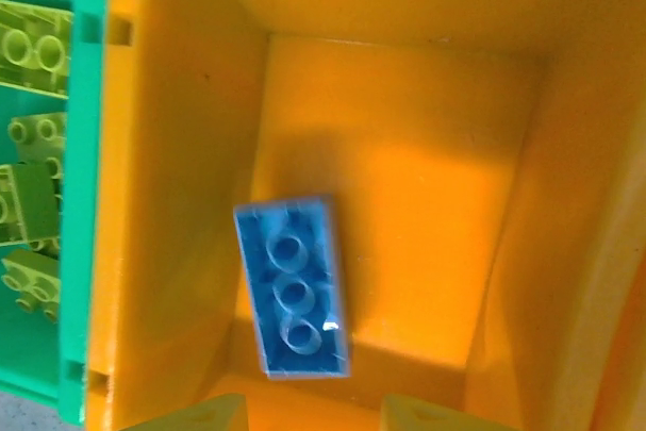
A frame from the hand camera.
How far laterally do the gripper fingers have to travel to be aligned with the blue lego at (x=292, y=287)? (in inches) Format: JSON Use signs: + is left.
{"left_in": 0.3}
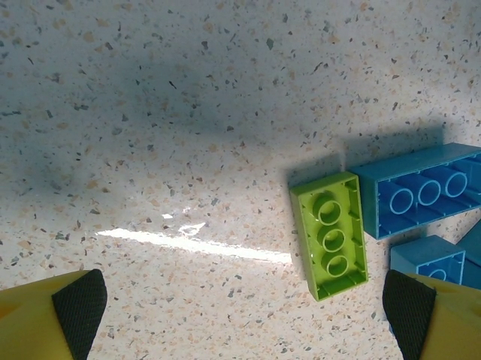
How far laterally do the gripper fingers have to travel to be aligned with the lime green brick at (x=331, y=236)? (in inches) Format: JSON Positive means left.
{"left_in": -1.8}
